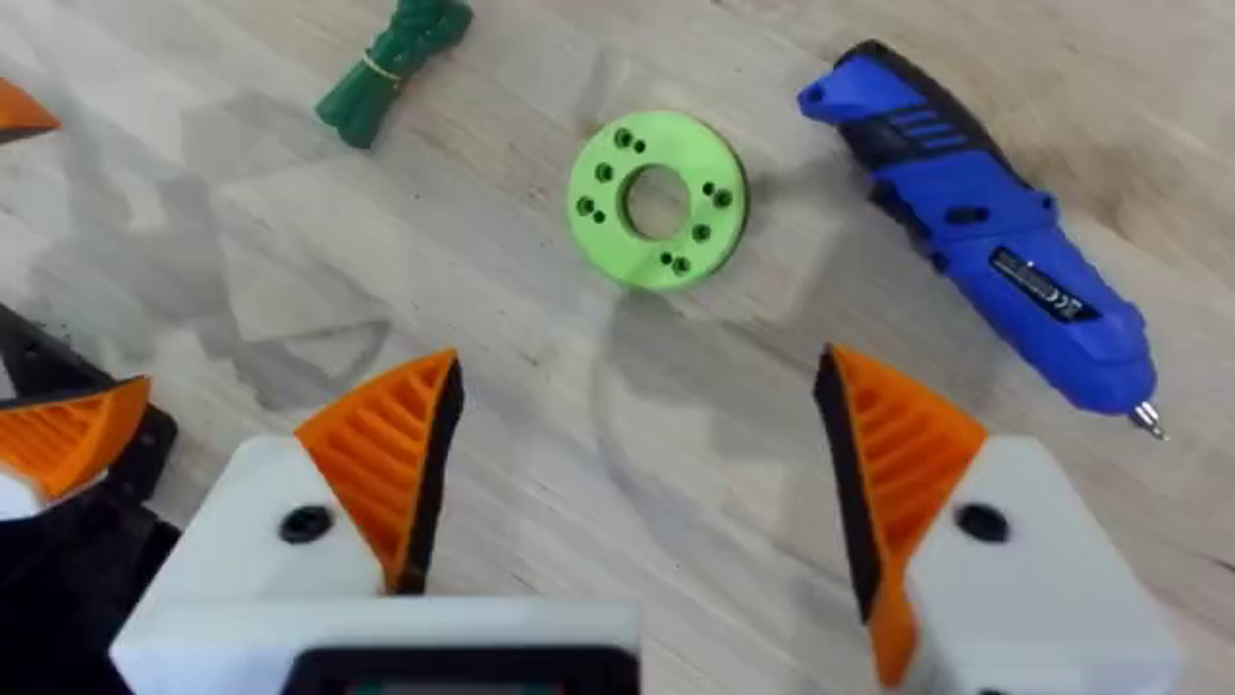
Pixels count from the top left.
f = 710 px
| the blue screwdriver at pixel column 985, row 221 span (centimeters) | 20.2 |
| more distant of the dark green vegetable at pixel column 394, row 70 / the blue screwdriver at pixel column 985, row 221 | dark green vegetable |
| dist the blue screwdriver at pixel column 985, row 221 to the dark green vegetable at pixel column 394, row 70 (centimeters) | 29.6 |
